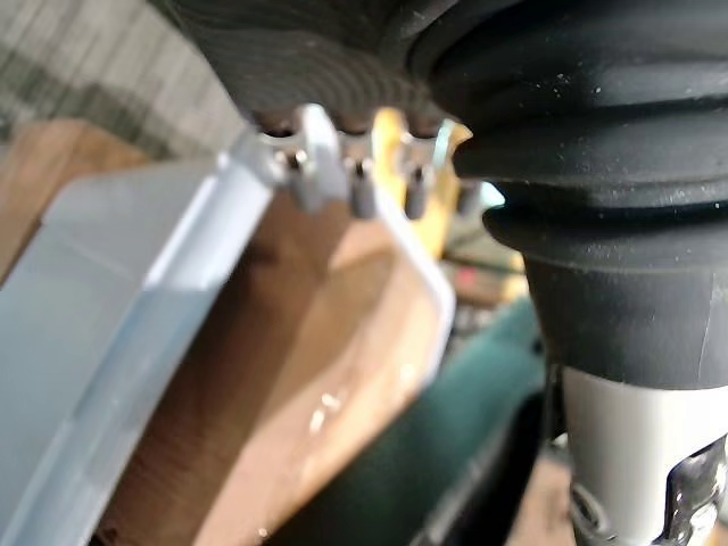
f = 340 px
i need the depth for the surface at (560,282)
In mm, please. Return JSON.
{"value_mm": 66}
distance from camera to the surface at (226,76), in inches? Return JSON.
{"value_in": 3}
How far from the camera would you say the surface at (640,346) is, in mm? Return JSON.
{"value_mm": 63}
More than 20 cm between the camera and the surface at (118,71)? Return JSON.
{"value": true}
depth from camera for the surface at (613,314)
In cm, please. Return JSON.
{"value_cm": 6}
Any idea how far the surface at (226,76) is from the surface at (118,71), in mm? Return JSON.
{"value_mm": 599}
